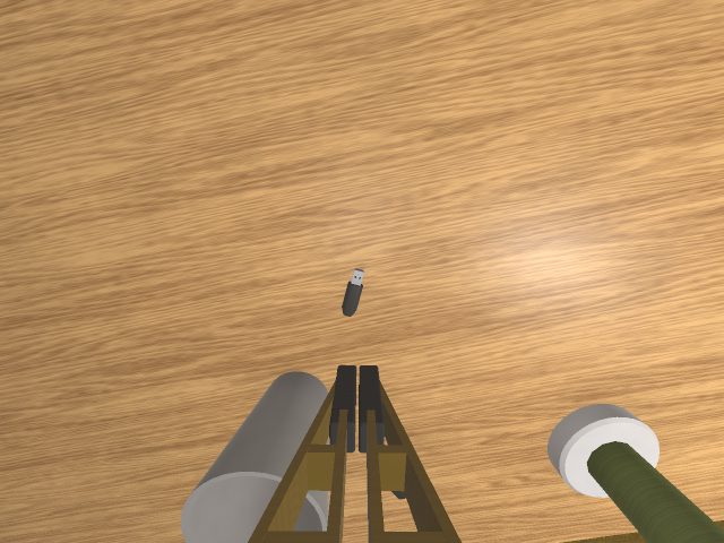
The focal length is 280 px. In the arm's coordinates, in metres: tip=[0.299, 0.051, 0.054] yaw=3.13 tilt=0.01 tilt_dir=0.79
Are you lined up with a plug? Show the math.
Plug: pixel (353, 293)
Going straight down, the gripper lands at: (360, 290)
Gap right in the image ≈ -0.006 m
Gap up in the image ≈ -0.002 m
Image right, in the arm's axes = (cos(yaw), sin(yaw)) = (cos(3.13), sin(3.13)) = (-1.000, 0.012)
Image up, in the arm's axes = (-sin(yaw), cos(yaw)) = (-0.012, -1.000)
Move = gap right * image right + gap up * image up = -0.006 * (-1.000, 0.012) + (-0.002) * (-0.012, -1.000) = (0.006, 0.002) m
New position = tip + move = (0.299, 0.051) + (0.006, 0.002) = (0.305, 0.053) m
Distance to move = sqrt(0.006^2 + 0.002^2) = 0.006 m
Lined up (within 0.02 m)? 0.006 < 0.02, so yes
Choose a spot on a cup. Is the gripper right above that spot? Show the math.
Cup: pixel (260, 457)
Going straight down, the gripper lands at: (360, 290)
Gap right in the image ≈ -0.054 m
Gap up in the image ≈ -0.071 m
Image right, in the arm's axes = (cos(yaw), sin(yaw)) = (cos(3.13), sin(3.13)) = (-1.000, 0.012)
Image up, in the arm's axes = (-sin(yaw), cos(yaw)) = (-0.012, -1.000)
Move = gap right * image right + gap up * image up = -0.054 * (-1.000, 0.012) + (-0.071) * (-0.012, -1.000) = (0.055, 0.070) m
New position = tip + move = (0.299, 0.051) + (0.055, 0.070) = (0.354, 0.121) m
Distance to move = sqrt(0.055^2 + 0.070^2) = 0.089 m
Lined up (within 0.02 m)? 0.089 >= 0.02, so no
